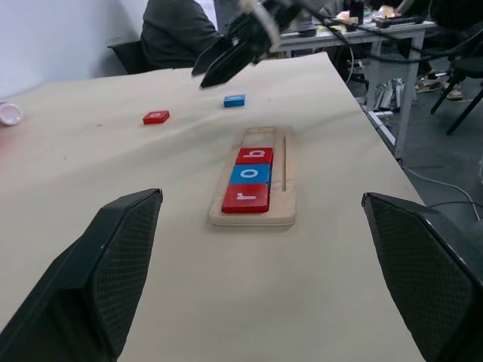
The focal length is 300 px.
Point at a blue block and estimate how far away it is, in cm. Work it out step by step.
Position in the image: (234, 100)
Edge pixels: (223, 102), (245, 100)
Size in the image = √((245 − 223)² + (102 − 100)²) = 22 px
Real size ≈ 3.0 cm
Depth = focal length × real size ÷ size in the image = 300 × 3.0 ÷ 22 = 40.9 cm
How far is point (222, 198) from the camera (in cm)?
20.9
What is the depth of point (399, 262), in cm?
7.9
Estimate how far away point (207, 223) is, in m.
0.200
